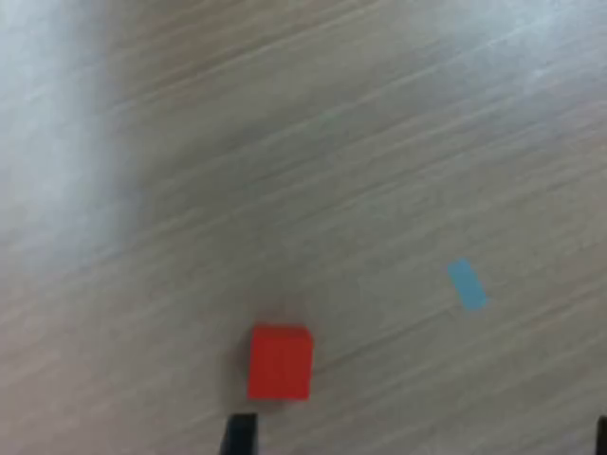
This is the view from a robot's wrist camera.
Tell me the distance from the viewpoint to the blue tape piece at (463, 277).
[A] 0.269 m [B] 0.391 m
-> [A] 0.269 m
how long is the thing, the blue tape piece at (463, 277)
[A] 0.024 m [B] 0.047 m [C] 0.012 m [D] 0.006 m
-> [A] 0.024 m
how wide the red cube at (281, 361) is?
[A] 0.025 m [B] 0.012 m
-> [A] 0.025 m
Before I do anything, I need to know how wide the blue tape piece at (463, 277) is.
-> 0.011 m
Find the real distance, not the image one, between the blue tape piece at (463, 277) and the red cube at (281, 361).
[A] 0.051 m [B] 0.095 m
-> [B] 0.095 m
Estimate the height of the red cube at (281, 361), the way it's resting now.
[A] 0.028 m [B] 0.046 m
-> [A] 0.028 m
